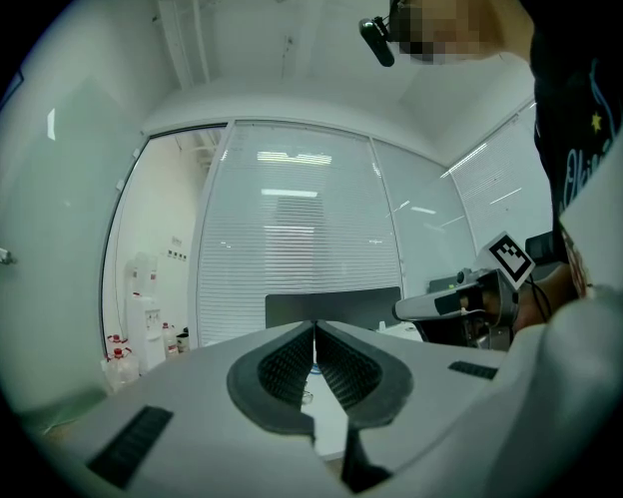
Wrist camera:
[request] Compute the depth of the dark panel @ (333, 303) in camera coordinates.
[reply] 29.8 inches
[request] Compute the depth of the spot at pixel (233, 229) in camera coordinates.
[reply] 30.6 inches
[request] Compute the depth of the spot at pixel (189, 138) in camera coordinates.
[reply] 65.2 inches
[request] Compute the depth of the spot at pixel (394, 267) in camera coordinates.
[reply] 36.3 inches
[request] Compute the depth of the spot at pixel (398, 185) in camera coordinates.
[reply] 43.9 inches
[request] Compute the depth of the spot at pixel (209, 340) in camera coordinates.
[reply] 24.1 inches
